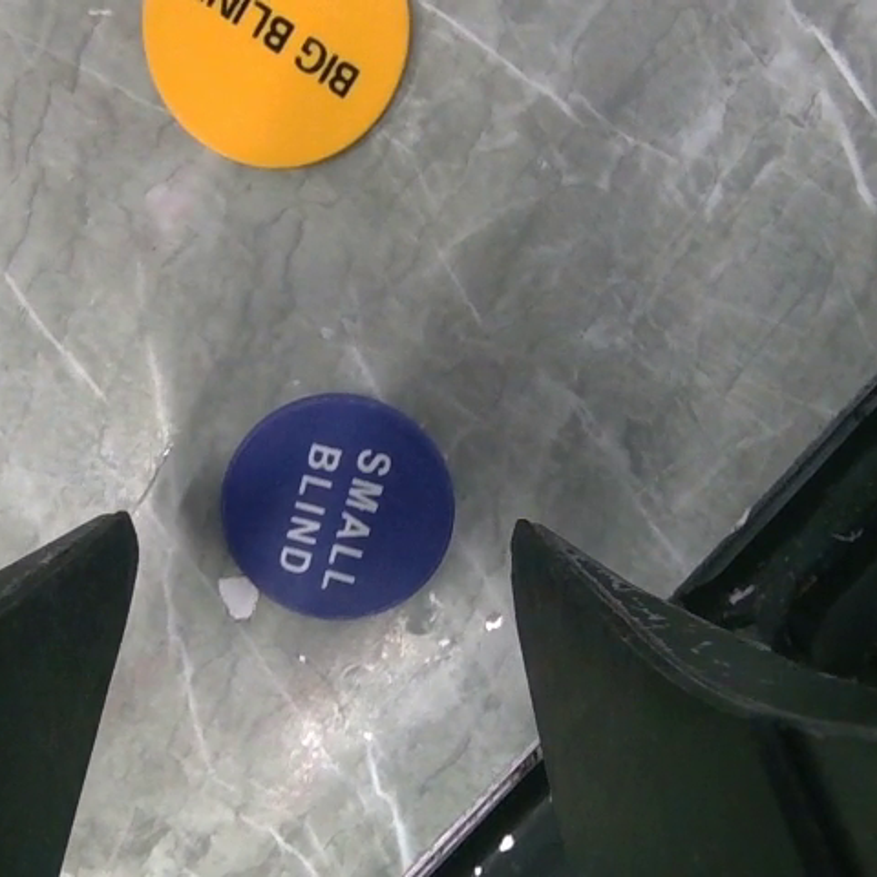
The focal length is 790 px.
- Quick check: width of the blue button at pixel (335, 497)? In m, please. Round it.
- 0.05 meters.
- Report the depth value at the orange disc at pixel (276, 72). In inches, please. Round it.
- 6 inches.
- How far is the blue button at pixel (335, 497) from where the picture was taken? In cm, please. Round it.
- 16 centimeters.
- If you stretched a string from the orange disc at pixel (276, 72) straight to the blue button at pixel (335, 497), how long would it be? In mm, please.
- 81 millimeters.
